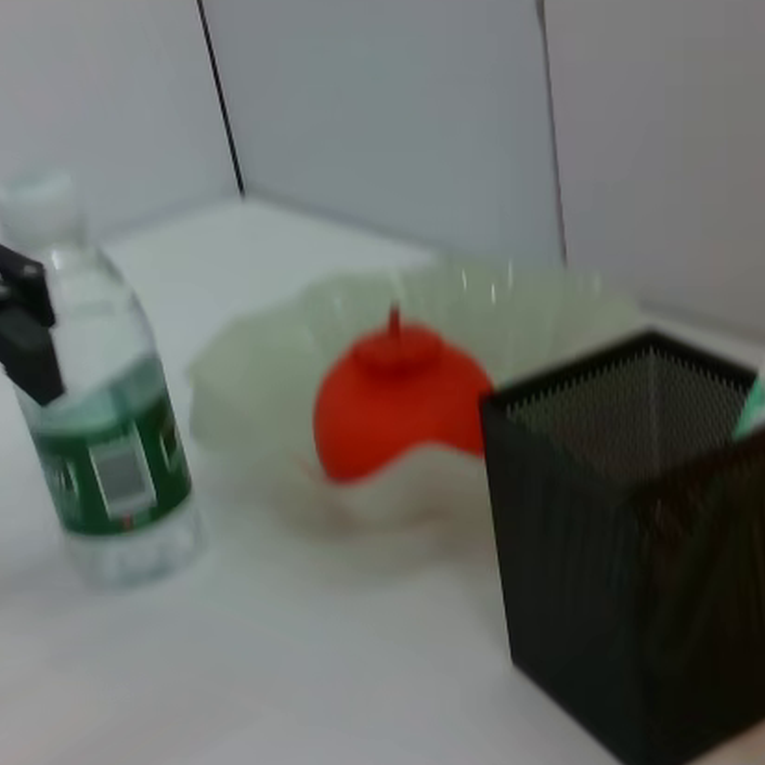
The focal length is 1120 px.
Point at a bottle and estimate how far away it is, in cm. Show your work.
Location: (108, 440)
Endpoints: (31, 177), (146, 580)
Size in the image = sqrt((146 - 31)**2 + (580 - 177)**2) = 419 px
Real size ~ 17.8 cm
Depth = focal length * real size / size in the image = 1120 * 17.8 / 419 = 47.6 cm
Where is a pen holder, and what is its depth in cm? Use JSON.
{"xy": [656, 537], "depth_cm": 30.8}
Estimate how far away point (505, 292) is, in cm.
59.7
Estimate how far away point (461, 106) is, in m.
0.717
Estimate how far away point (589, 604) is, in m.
0.335
